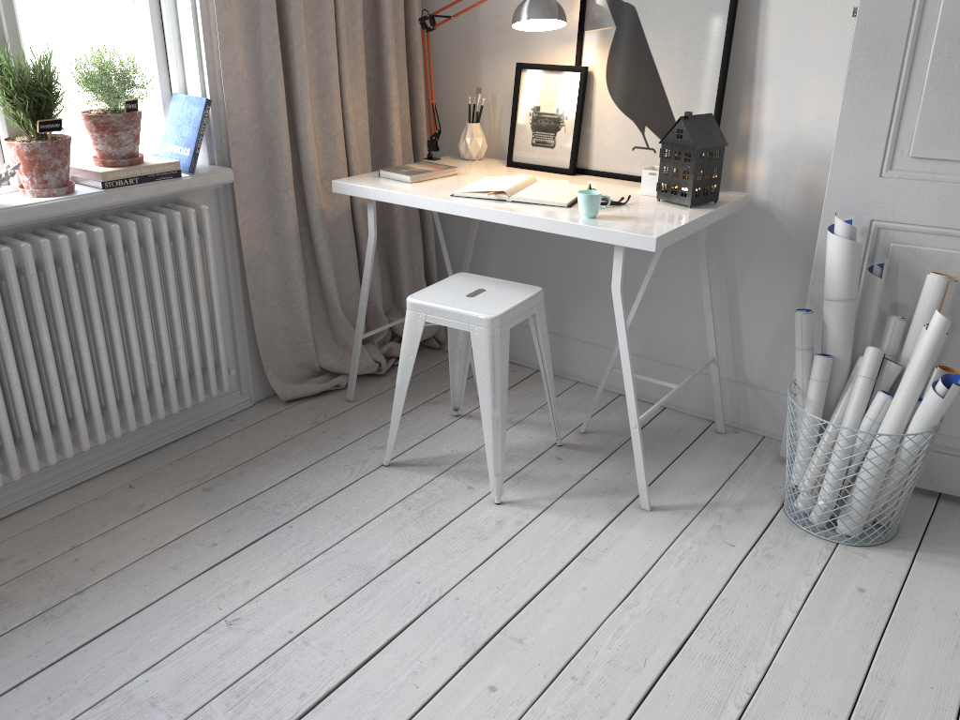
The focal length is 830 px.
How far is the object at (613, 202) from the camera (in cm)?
230.4
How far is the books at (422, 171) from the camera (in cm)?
265.7
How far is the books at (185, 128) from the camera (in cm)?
243.5
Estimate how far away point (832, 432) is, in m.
2.192
